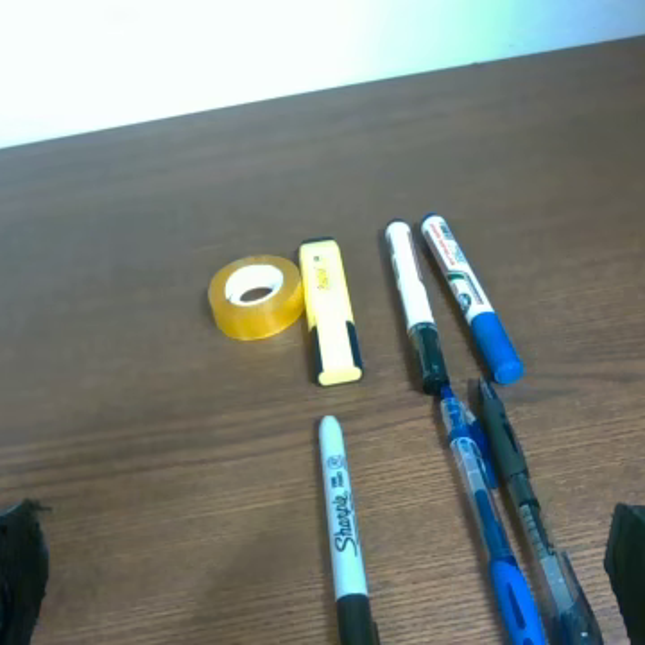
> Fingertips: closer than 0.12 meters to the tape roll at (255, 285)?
No
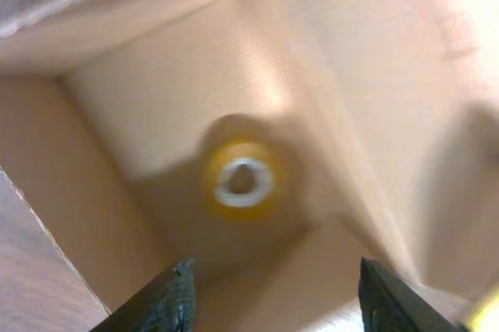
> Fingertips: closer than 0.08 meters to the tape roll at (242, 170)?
No
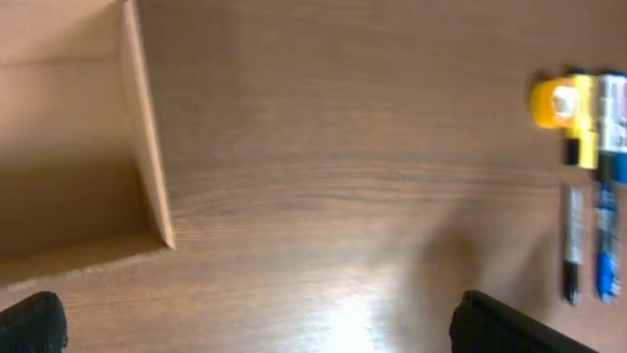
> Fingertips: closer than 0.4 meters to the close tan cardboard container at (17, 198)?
Yes
